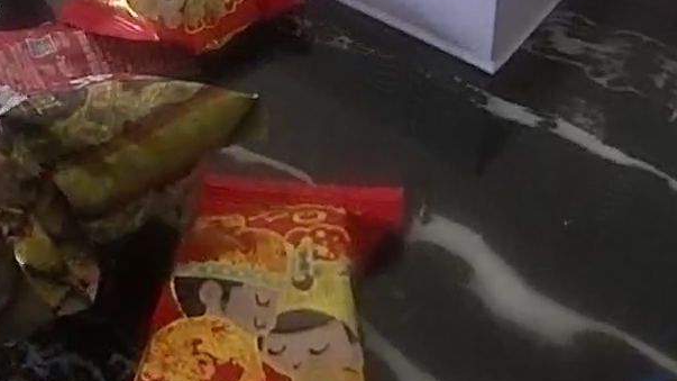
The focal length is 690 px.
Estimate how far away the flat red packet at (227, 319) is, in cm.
15.3
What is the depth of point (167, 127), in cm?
14.0
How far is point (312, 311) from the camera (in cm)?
14.6
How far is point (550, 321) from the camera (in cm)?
16.2
